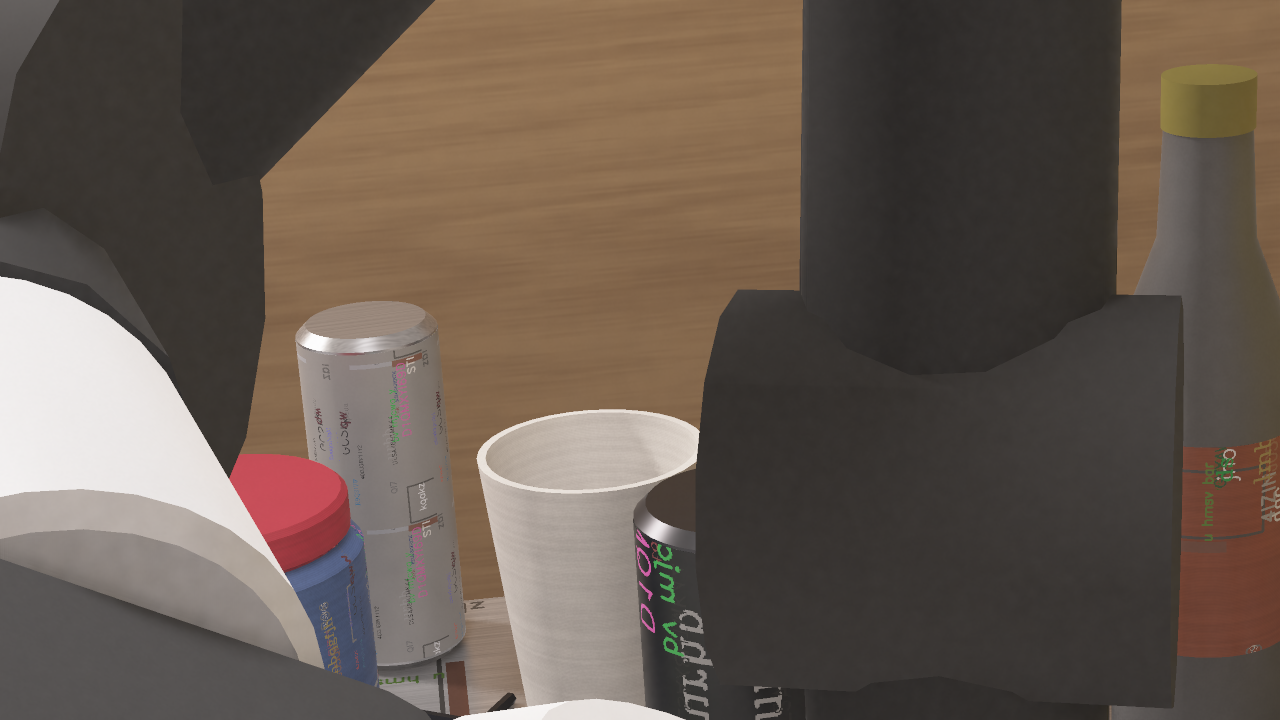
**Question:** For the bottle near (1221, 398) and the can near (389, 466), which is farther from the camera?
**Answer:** The can

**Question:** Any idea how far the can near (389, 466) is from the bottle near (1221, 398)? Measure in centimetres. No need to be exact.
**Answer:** 30 centimetres

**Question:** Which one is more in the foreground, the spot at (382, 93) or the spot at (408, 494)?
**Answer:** The spot at (408, 494)

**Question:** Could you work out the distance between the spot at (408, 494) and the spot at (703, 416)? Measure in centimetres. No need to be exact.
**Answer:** 40 centimetres

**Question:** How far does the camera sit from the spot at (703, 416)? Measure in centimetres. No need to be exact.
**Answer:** 51 centimetres

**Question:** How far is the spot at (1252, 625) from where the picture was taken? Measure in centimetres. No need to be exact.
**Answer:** 80 centimetres

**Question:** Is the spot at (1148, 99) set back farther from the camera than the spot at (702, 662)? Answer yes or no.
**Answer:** Yes

